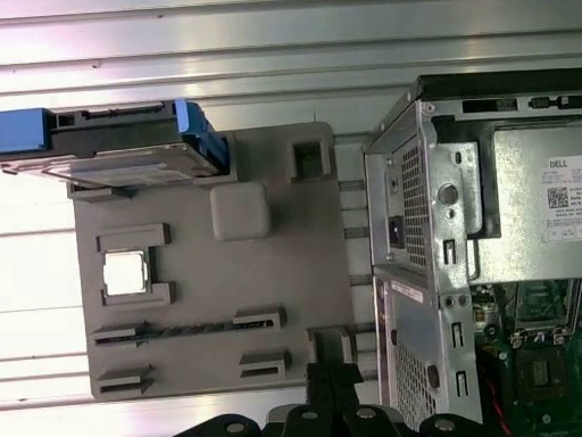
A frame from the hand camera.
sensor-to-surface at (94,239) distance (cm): 36
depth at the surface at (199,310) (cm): 37
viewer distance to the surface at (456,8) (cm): 38
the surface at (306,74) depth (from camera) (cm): 38
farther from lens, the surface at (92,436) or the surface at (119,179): surface at (92,436)
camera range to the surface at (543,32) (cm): 38
